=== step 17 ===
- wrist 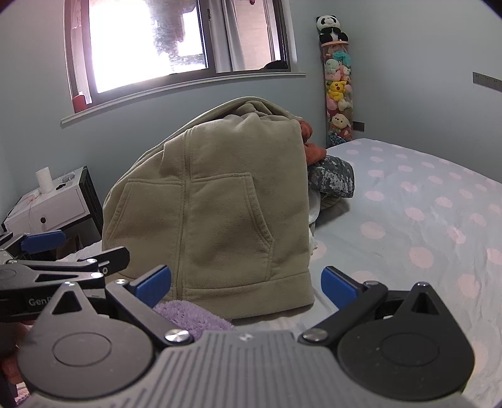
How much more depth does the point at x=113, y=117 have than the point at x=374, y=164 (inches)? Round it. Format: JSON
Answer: {"estimate_in": 14}
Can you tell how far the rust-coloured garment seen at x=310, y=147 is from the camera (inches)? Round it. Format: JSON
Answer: {"estimate_in": 22}
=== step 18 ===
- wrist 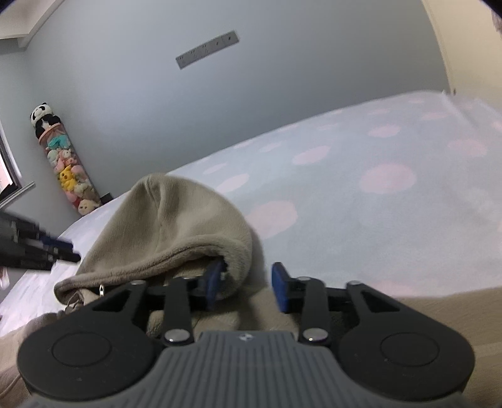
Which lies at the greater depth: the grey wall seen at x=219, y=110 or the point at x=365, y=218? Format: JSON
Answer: {"estimate": "grey wall seen at x=219, y=110"}
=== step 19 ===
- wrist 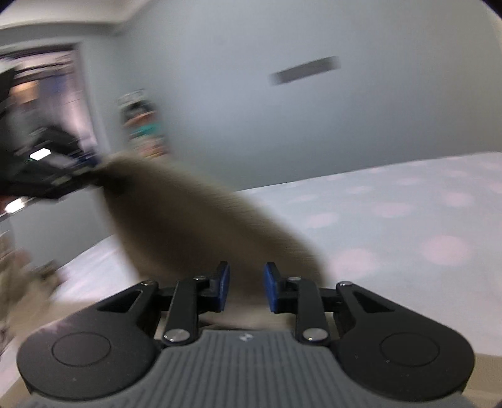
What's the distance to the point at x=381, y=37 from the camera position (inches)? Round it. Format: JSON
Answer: {"estimate_in": 37}
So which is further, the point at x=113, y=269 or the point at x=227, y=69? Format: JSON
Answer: {"estimate": "point at x=227, y=69"}
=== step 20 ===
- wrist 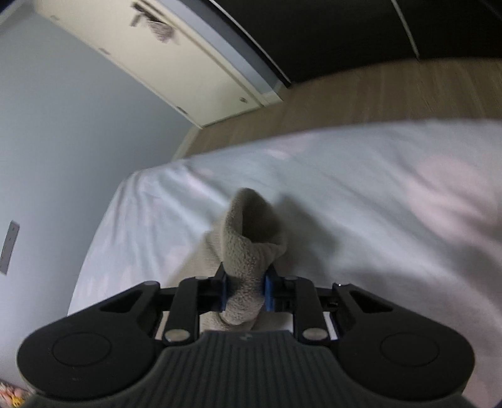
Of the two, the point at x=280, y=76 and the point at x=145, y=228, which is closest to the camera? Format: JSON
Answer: {"estimate": "point at x=145, y=228"}
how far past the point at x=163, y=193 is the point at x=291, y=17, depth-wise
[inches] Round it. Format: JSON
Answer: {"estimate_in": 12}
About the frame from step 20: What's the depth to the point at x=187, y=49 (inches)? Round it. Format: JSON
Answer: {"estimate_in": 43}
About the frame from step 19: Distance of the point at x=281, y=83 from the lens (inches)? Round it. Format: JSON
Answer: {"estimate_in": 54}
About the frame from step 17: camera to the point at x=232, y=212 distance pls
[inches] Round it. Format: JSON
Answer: {"estimate_in": 16}
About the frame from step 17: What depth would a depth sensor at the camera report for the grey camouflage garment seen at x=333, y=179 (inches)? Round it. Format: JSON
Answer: {"estimate_in": 21}
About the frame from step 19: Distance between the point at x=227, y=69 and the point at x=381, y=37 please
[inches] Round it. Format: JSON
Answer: {"estimate_in": 44}
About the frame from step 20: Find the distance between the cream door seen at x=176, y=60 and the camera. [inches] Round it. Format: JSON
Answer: {"estimate_in": 47}
